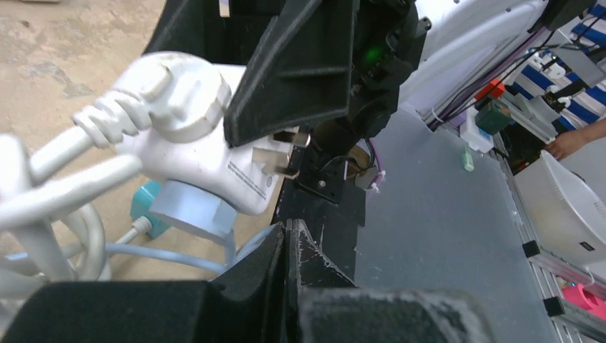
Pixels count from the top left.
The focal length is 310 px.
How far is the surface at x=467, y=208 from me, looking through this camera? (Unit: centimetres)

59.0

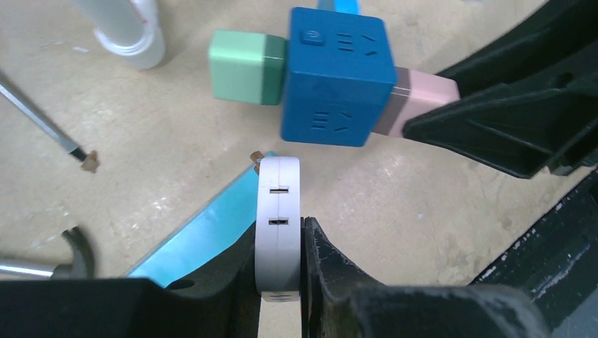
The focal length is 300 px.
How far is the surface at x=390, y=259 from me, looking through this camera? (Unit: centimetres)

29.2

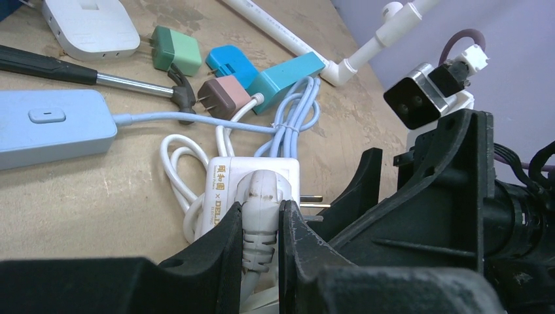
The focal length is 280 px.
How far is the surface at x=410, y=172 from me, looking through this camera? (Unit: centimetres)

22.0

